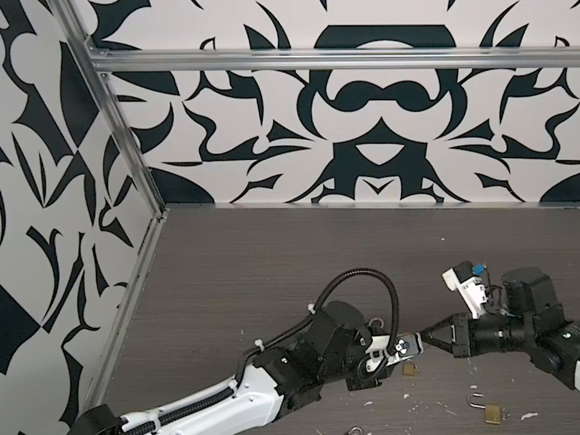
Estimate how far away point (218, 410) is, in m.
0.51
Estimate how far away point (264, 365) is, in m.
0.59
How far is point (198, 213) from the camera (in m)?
1.26
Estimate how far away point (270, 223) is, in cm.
125.5
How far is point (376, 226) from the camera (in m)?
1.25
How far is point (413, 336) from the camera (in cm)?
68.2
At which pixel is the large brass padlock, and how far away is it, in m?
(492, 413), 0.882 m
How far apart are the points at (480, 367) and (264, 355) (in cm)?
51.9
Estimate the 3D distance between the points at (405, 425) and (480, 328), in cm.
29.0
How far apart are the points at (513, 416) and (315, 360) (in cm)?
46.8
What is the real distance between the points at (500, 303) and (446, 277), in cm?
9.5
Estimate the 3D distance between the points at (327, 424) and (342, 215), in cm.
57.1
